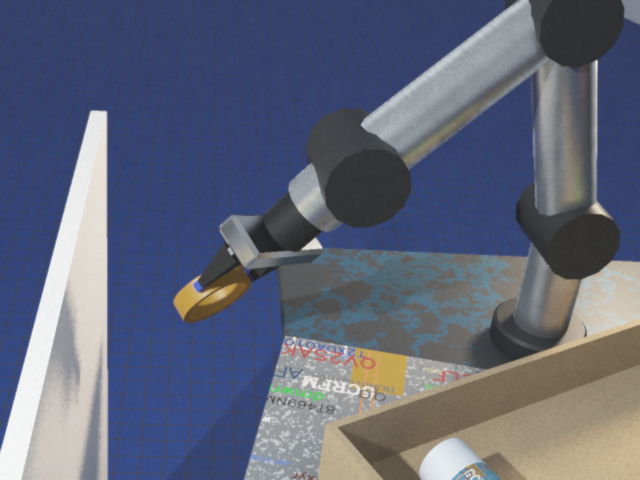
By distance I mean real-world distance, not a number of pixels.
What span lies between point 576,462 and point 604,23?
18.93 inches

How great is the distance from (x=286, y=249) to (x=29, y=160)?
7.010 feet

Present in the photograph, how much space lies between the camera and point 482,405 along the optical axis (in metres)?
1.149

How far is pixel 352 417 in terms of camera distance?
1.040 m

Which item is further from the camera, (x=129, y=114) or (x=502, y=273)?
(x=129, y=114)

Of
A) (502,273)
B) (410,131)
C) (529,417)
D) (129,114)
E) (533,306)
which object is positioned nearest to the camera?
(410,131)

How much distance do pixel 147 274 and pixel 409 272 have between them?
128.7cm

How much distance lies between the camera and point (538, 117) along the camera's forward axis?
1.132m

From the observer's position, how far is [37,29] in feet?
13.150

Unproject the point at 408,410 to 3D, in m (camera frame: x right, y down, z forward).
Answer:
(0.095, 0.183, 1.077)

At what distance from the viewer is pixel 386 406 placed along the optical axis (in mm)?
1061

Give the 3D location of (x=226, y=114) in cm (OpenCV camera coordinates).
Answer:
(-32.6, -43.7, 349.9)

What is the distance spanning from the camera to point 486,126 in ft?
11.970

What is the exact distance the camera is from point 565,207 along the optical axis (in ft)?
3.859

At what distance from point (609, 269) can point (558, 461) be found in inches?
18.39

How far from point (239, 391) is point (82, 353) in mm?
1076

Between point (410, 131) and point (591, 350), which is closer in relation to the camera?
point (410, 131)

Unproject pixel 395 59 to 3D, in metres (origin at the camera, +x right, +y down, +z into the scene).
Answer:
(0.312, -0.745, 4.145)

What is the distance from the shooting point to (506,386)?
115.6 cm

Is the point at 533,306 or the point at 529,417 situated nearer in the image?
the point at 529,417

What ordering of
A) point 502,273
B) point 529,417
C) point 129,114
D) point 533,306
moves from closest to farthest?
point 529,417
point 533,306
point 502,273
point 129,114

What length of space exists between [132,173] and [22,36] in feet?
3.967

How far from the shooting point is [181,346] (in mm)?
2350
